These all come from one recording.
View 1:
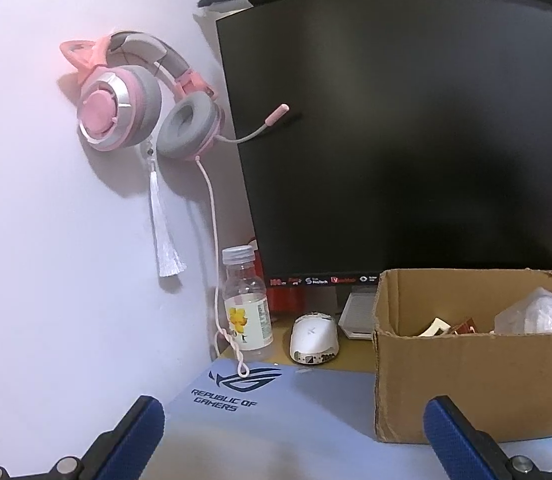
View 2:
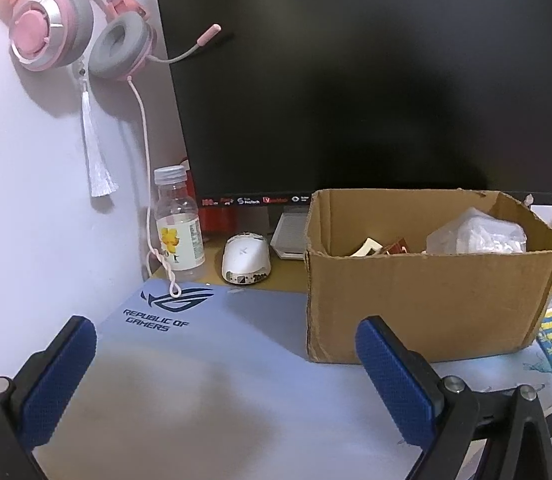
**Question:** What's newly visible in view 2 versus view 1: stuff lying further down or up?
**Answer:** Down.

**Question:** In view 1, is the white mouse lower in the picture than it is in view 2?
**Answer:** Yes.

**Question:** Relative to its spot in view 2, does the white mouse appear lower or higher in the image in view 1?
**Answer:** Lower.

